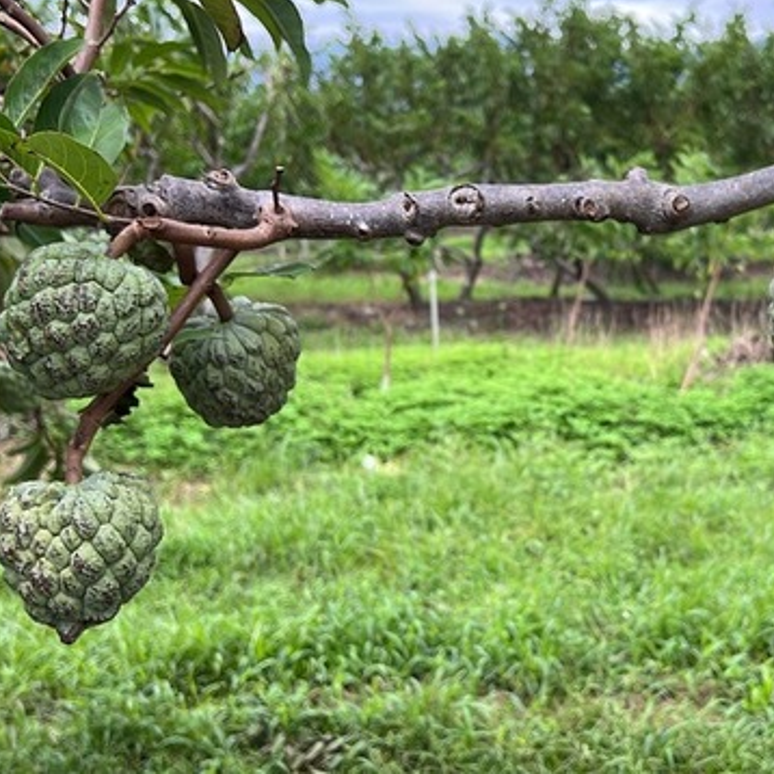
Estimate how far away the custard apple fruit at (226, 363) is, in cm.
86.5
